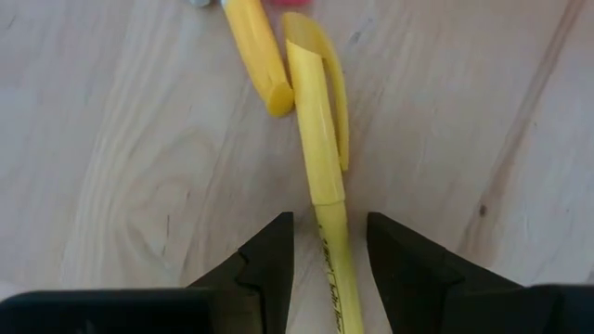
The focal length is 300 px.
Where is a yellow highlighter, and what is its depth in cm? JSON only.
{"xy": [256, 52], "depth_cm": 9.2}
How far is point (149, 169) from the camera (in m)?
0.107
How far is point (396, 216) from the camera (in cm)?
10.5
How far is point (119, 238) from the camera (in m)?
0.110
